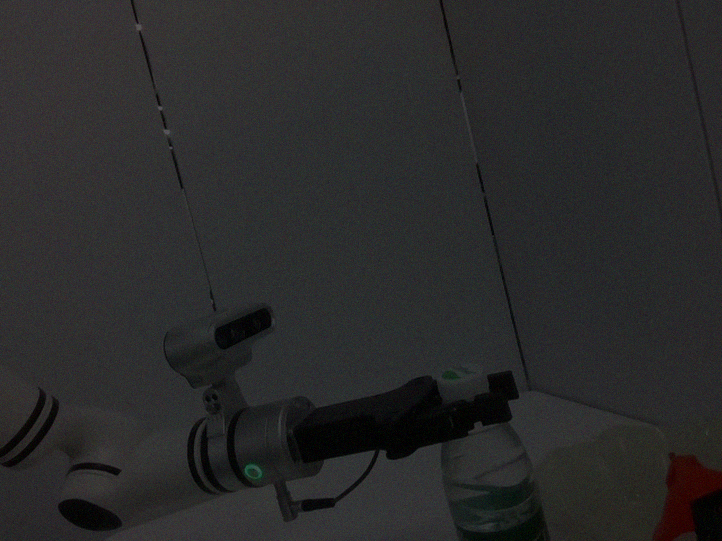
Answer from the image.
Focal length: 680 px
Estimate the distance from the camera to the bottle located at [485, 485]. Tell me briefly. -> 43.5cm from the camera.
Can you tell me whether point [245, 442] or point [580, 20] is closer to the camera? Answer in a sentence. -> Point [245, 442] sits closer.
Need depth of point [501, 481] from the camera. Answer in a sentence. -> Point [501, 481] sits about 43.1cm away.
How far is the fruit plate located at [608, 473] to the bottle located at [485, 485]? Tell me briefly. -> Looks like 19.6cm.
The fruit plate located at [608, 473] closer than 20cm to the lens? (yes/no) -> No
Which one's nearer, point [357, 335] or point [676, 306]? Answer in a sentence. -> Point [676, 306] is in front.
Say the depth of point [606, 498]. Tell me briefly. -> Estimated at 56.4cm.
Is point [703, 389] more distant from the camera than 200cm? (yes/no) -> No
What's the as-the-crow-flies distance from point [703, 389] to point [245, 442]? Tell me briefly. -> About 45.6cm, straight-line.
